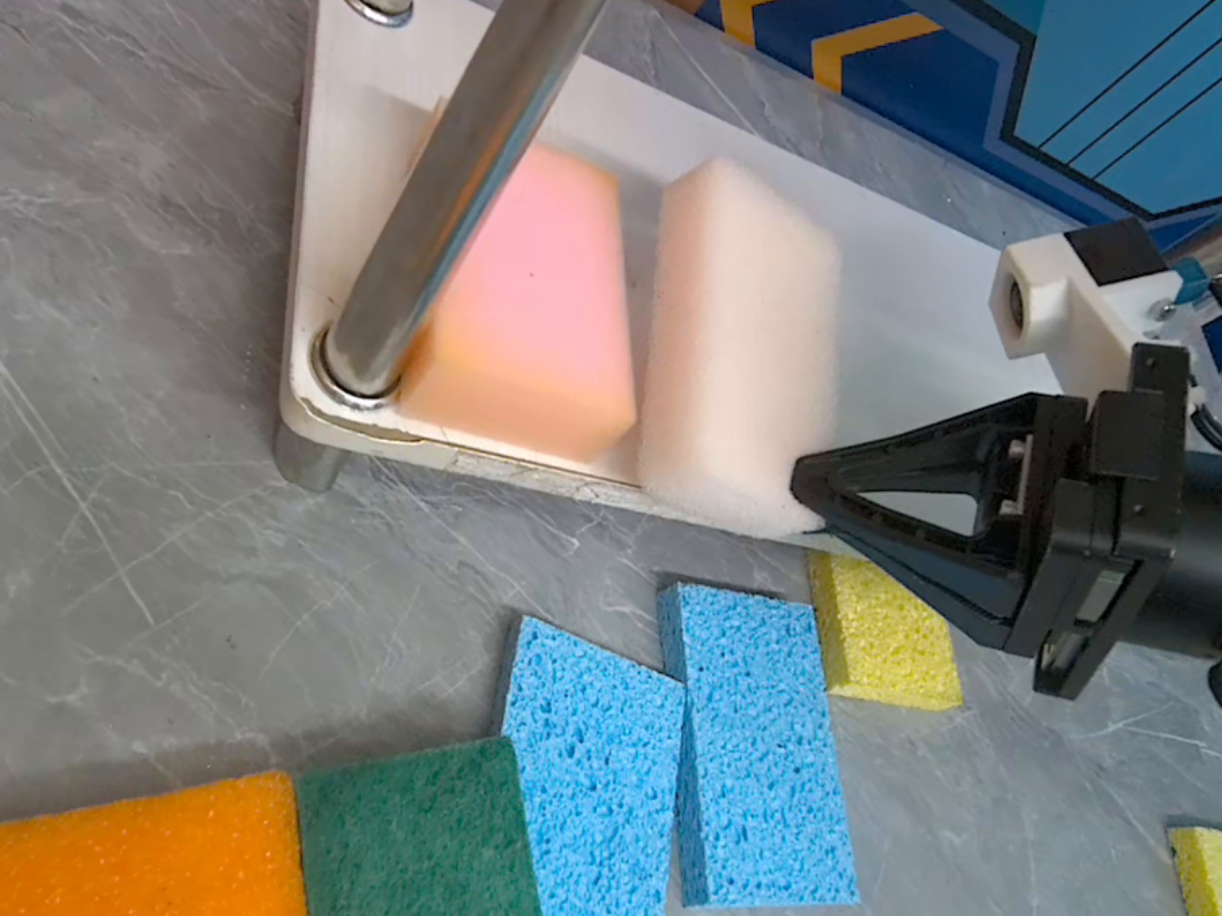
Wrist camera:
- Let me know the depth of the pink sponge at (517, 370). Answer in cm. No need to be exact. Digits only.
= 28
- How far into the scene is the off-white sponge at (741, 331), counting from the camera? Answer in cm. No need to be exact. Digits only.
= 31
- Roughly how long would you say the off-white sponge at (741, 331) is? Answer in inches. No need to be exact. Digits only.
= 5
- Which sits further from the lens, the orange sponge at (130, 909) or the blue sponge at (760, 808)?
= blue sponge
